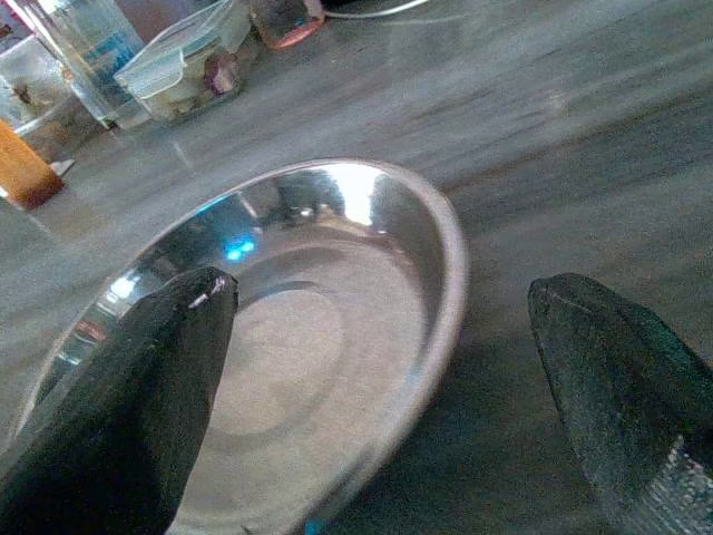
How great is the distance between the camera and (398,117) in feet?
0.76

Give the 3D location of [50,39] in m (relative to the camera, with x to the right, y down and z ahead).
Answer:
(-0.315, -0.228, 0.466)

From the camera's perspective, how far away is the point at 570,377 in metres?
0.08

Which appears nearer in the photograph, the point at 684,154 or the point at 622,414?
the point at 622,414

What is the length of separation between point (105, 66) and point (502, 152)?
47.6 centimetres

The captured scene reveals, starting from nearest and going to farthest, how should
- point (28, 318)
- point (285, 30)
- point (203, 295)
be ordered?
1. point (203, 295)
2. point (28, 318)
3. point (285, 30)

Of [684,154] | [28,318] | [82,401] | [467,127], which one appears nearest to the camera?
[82,401]

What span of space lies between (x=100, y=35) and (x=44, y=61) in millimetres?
70

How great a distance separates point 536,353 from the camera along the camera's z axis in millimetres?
103

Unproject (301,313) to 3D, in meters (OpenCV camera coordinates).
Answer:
(-0.019, 0.018, 0.156)

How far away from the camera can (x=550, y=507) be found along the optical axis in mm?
79

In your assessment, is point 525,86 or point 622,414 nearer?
point 622,414

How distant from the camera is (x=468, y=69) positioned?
0.771ft

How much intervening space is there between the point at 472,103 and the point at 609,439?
0.17 metres

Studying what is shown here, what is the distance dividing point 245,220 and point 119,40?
407 mm

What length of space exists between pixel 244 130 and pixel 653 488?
1.010 ft

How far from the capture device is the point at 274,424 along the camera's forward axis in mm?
129

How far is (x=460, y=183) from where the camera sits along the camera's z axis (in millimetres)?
167

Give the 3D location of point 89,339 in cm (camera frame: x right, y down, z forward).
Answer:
(-10.6, 3.2, 18.0)

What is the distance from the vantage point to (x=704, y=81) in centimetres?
15.1

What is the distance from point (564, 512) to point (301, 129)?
0.24 metres

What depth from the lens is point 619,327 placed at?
70 millimetres

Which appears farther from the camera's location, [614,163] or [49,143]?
[49,143]
